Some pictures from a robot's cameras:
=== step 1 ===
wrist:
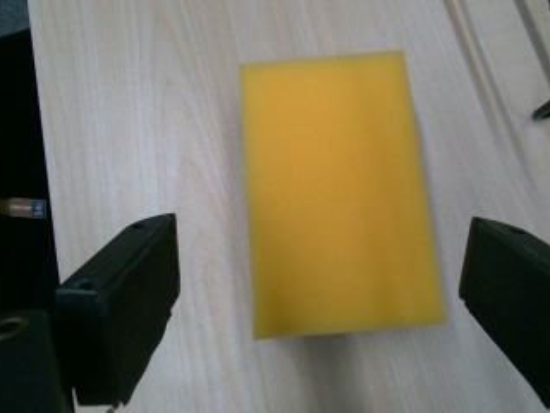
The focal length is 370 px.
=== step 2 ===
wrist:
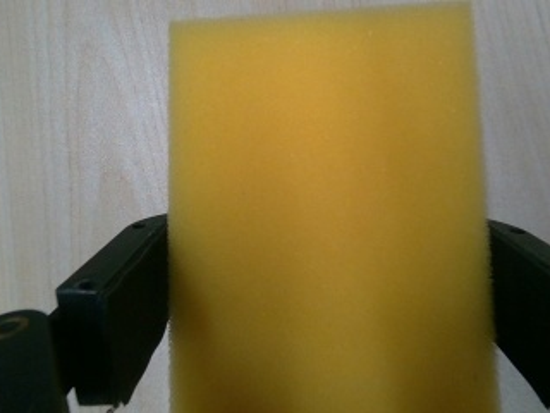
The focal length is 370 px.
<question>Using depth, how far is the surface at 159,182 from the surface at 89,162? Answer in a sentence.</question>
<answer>As the crow flies, the surface at 159,182 to the surface at 89,162 is 1 inch.</answer>
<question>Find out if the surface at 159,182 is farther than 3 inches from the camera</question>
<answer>Yes</answer>
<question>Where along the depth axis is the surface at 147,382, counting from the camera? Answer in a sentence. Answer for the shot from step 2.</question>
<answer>Relative to the camera, the surface at 147,382 sits at a depth of 4 inches.</answer>
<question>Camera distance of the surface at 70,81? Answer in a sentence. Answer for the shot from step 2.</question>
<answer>Relative to the camera, the surface at 70,81 sits at a depth of 5 inches.</answer>
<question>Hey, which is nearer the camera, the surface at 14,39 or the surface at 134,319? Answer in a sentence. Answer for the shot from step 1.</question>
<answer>In the depth comparison of the surface at 14,39 and the surface at 134,319, the closer one is the surface at 134,319.</answer>
